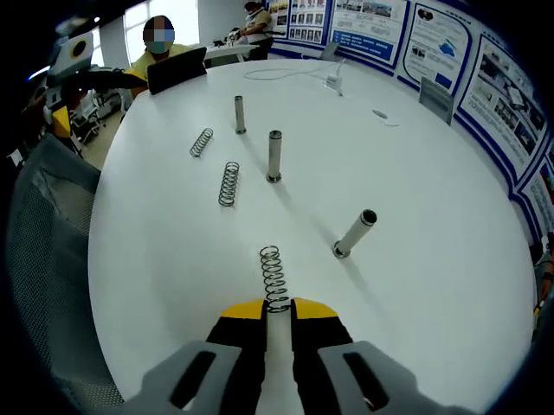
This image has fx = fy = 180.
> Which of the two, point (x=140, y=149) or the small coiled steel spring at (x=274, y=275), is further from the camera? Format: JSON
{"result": "point (x=140, y=149)"}
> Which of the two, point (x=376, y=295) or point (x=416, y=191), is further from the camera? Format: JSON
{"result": "point (x=416, y=191)"}
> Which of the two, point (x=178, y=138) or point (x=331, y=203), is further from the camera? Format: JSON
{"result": "point (x=178, y=138)"}
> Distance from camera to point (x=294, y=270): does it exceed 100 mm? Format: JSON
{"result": true}
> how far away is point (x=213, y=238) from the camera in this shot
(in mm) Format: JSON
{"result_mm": 156}
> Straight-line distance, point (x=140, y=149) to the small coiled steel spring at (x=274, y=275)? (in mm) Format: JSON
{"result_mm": 300}
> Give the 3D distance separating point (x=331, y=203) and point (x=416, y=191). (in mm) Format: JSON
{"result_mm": 145}
